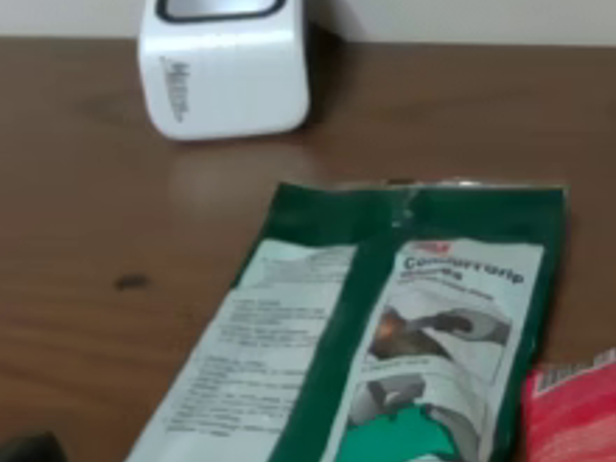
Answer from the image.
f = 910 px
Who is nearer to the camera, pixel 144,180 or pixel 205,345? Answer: pixel 205,345
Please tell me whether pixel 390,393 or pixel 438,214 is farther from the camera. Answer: pixel 438,214
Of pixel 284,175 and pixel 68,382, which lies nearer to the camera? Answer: pixel 68,382
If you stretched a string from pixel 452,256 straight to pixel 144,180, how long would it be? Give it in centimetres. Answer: 20.2 centimeters
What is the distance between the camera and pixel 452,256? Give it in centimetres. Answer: 37.2 centimeters
